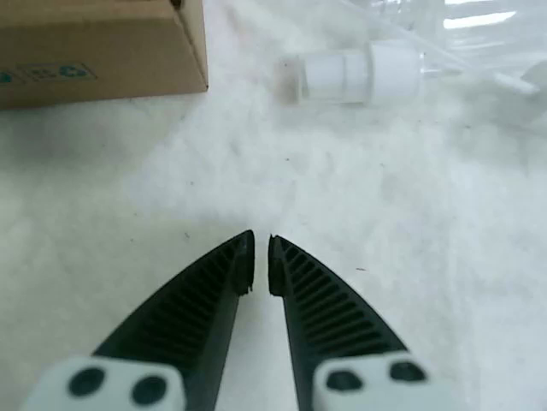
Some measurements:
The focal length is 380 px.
Query: For this image, determine the depth of point (182, 87). Tell me briefly.
Result: Roughly 6.7 inches.
Query: How much is the distance from point (110, 15) to point (106, 60)? Tell me briefly.
Result: Looks like 1.1 inches.
Query: Distance of point (110, 15) from the lens? Tell me briefly.
Result: 4.3 inches.
Query: From the camera's point of view, which is nearer: point (106, 60) or point (491, 209)? Tell me briefly.
Result: Closer: point (106, 60)
Query: Along the viewing direction, how far away is point (25, 309)? Tell me briefly.
Result: I'd estimate 6.5 inches.
Query: Checking: how far is point (314, 108) from my camera right now? Tell me briefly.
Result: Point (314, 108) sits about 7.3 inches away.
Query: What depth would a depth sensor at the camera report for point (79, 315)? Tell me briefly.
Result: 6.6 inches or so.
